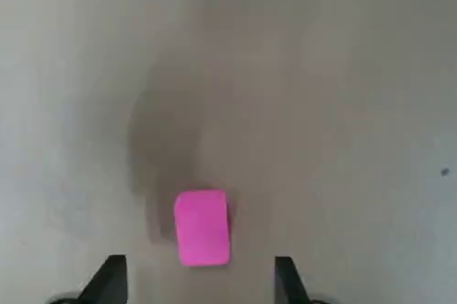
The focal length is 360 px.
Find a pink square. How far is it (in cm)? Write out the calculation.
Pixel: (199, 210)
Endpoints: (199, 191), (205, 265)
Size in the image = sqrt((205 - 199)^2 + (265 - 191)^2) = 74 px
True size ≈ 3.5 cm
Distance = focal length * true size / size in the image = 360 * 3.5 / 74 = 17.0 cm
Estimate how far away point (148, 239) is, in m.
0.177
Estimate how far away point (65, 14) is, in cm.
15.1
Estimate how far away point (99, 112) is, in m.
0.162
